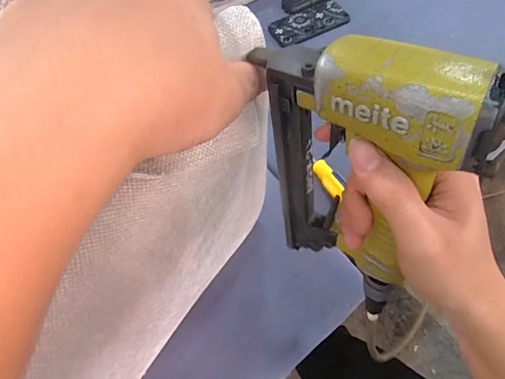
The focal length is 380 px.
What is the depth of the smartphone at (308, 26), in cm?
81.7
